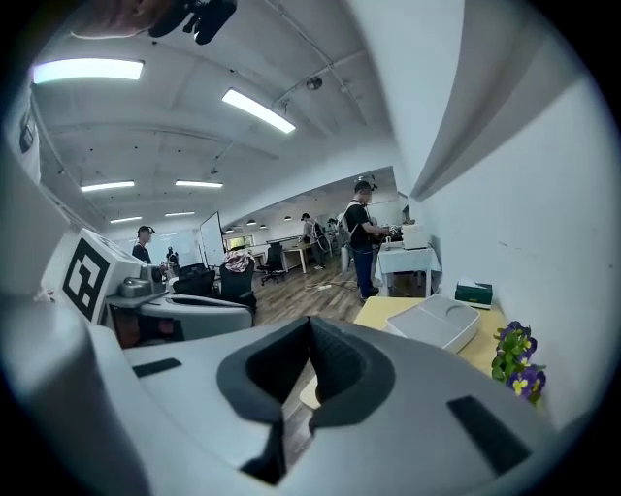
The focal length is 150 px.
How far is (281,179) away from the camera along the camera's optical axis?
3.564 meters

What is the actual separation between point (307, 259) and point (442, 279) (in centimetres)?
412.5

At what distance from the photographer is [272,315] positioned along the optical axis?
2.013 metres

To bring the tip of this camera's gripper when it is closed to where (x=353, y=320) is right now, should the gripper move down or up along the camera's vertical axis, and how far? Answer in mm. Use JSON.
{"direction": "down", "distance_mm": 853}

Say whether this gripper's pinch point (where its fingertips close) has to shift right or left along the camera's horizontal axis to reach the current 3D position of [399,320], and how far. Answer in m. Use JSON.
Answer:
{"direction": "right", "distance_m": 0.289}

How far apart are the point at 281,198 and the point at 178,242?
4.427m

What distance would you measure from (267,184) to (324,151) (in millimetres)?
1822

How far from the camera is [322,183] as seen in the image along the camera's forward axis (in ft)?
9.984

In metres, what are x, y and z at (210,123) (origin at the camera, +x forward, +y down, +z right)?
(1.758, -2.053, -1.683)

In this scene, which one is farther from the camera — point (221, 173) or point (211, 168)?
point (221, 173)

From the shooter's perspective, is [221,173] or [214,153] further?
[221,173]

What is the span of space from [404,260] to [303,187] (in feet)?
8.843

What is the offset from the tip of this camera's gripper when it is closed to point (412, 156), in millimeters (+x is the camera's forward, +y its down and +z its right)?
(990, -893, 993)

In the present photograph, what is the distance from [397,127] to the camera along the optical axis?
1420mm

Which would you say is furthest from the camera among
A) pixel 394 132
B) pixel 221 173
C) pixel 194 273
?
pixel 221 173

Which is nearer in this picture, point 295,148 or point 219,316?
point 219,316

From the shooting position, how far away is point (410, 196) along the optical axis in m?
2.079

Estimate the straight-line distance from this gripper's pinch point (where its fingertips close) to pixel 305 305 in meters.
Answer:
2.248

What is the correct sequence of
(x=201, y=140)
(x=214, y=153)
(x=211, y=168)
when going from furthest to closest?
(x=211, y=168)
(x=214, y=153)
(x=201, y=140)

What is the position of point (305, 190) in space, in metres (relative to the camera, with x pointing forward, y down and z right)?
(3.286, -1.261, -0.100)

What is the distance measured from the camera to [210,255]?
2427mm

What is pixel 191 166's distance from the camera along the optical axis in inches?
114.60

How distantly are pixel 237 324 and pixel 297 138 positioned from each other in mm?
3781

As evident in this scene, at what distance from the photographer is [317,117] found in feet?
7.018

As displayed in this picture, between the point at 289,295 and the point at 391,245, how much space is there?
6.305 feet

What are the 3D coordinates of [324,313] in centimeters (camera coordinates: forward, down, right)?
(185.8, 93.5, 20.4)

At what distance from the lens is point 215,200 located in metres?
5.305
